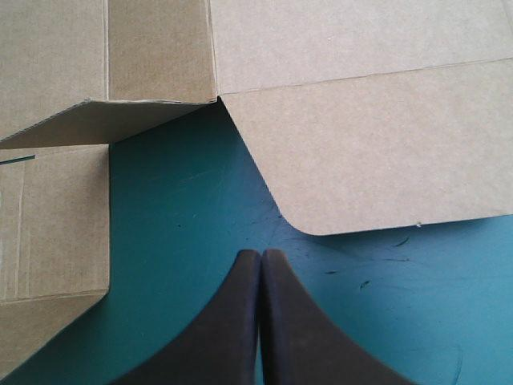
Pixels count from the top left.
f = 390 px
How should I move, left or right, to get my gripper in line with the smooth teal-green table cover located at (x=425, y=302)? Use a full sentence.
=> For alignment with the smooth teal-green table cover, the direction of travel is right.
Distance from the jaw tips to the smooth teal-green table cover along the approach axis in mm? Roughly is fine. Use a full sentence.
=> Measured along the approach axis, the fingertips are short of the smooth teal-green table cover by 75 mm.
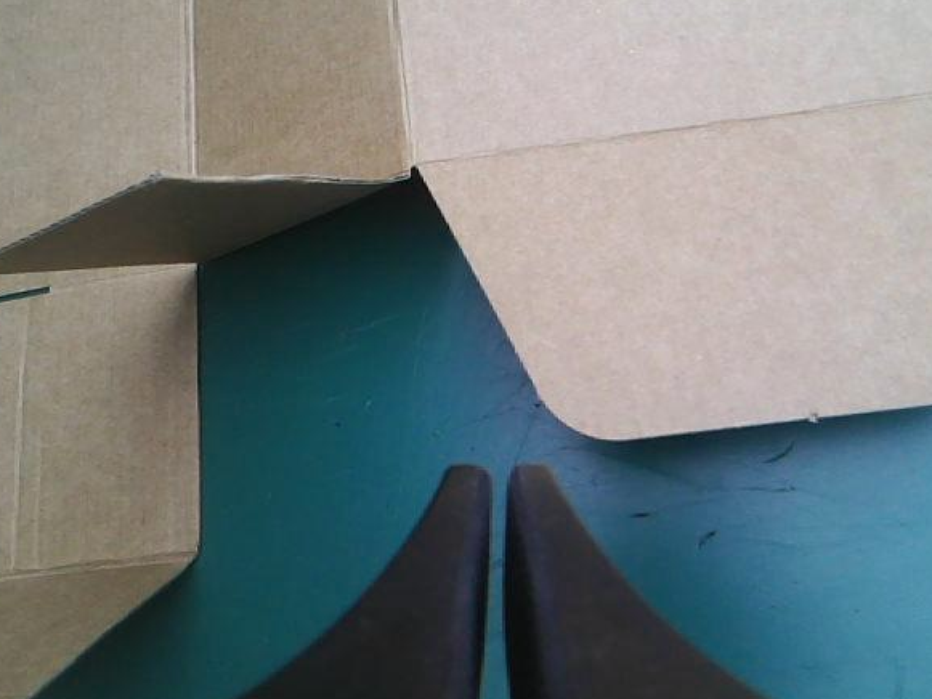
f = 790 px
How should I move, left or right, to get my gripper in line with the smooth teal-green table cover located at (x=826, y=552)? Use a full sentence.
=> For alignment with the smooth teal-green table cover, the direction of travel is right.
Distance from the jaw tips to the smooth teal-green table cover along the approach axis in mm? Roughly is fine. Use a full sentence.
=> Measured along the approach axis, the fingertips are short of the smooth teal-green table cover by 79 mm.
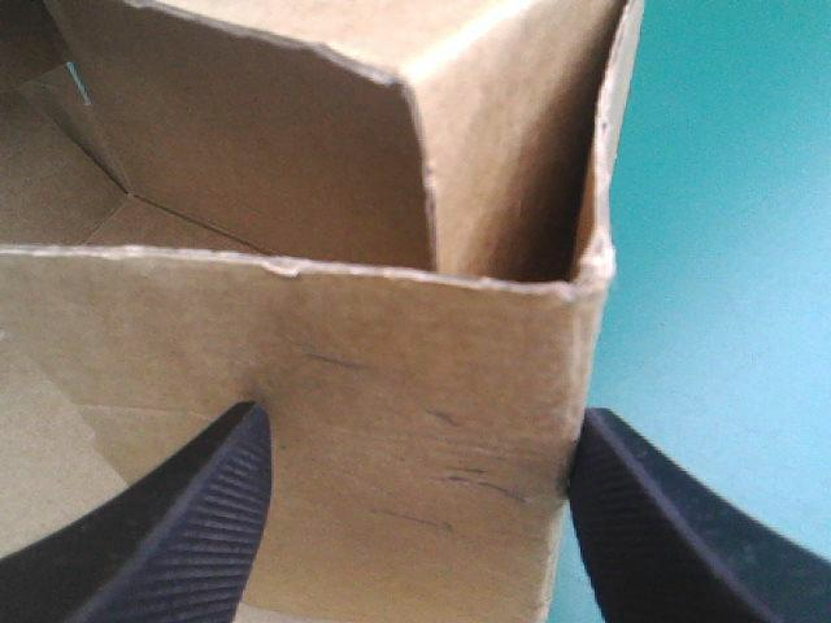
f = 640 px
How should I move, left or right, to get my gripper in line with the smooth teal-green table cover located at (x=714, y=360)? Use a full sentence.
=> For alignment with the smooth teal-green table cover, the direction of travel is right.
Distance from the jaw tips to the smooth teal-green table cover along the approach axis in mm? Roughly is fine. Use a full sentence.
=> Measured along the approach axis, the fingertips are short of the smooth teal-green table cover by 139 mm.
